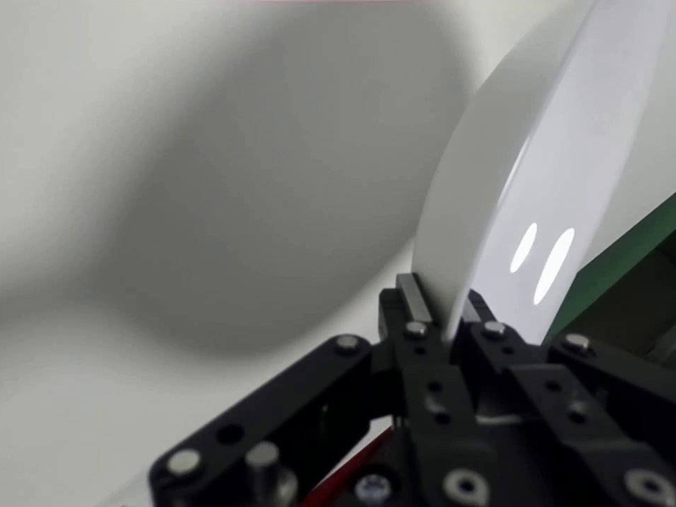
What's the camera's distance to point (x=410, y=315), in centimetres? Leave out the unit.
14.2
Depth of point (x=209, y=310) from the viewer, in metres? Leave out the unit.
0.272
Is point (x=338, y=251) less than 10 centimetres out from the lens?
no
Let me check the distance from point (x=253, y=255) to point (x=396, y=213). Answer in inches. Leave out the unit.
4.1
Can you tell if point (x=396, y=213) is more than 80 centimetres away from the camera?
no
